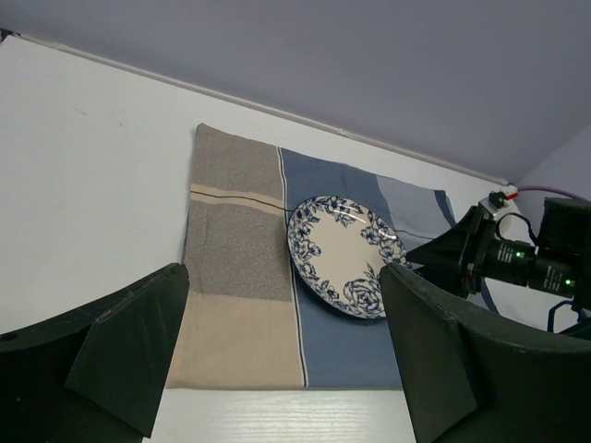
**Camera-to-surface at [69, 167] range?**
Roughly 17.8 in.

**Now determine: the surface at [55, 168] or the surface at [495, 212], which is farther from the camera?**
That would be the surface at [495, 212].

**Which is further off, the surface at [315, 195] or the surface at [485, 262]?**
The surface at [315, 195], by depth.

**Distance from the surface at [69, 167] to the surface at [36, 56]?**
They're about 9.0 in apart.

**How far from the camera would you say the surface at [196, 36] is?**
Roughly 24.3 in from the viewpoint.

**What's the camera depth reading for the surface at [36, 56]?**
Somewhere near 21.3 in.

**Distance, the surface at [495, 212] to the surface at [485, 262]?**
roughly 3.5 in

